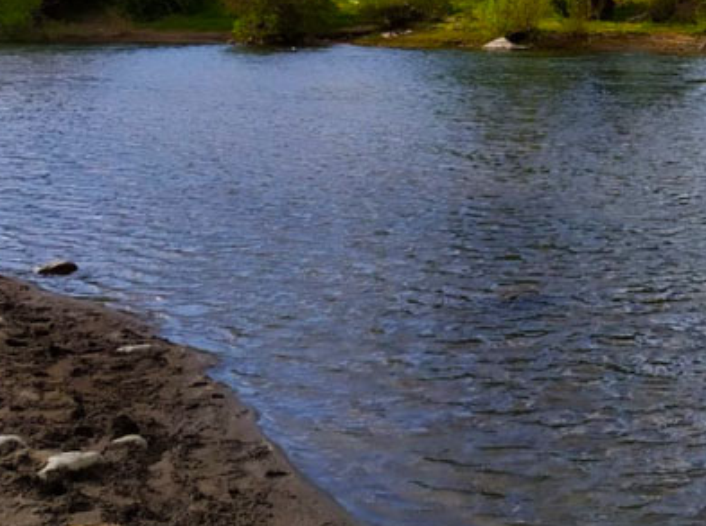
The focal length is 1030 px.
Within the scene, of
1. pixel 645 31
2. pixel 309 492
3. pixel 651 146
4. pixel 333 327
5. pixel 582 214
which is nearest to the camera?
pixel 309 492

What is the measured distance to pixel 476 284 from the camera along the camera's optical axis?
1120 centimetres

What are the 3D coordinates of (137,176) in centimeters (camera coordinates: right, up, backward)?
(-361, 152, -1813)

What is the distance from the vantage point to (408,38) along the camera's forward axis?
176 ft

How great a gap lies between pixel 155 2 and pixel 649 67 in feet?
118

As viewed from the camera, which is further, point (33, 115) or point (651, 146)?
point (33, 115)

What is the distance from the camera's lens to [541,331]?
31.6 ft

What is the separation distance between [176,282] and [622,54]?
126 feet

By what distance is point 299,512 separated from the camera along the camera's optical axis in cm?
633

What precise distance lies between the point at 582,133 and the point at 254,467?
56.6 feet

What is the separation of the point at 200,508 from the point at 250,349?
3173 mm

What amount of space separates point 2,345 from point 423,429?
381cm

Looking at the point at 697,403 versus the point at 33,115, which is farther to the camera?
the point at 33,115

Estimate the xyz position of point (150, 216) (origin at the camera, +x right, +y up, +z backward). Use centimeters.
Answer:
(-280, 70, -1501)

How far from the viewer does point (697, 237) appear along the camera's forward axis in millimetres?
13110

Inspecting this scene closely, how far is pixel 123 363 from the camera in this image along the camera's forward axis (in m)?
8.94

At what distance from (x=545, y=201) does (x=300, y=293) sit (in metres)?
5.72

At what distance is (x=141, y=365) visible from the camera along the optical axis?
8909mm

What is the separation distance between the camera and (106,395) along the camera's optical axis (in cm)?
816

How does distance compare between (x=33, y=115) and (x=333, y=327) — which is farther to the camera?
(x=33, y=115)

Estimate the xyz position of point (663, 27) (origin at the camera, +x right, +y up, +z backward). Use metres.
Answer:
(15.85, 11.94, -50.32)

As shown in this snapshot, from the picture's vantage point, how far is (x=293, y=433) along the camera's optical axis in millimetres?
7605

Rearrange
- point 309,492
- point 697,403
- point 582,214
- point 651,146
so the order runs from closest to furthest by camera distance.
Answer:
point 309,492, point 697,403, point 582,214, point 651,146
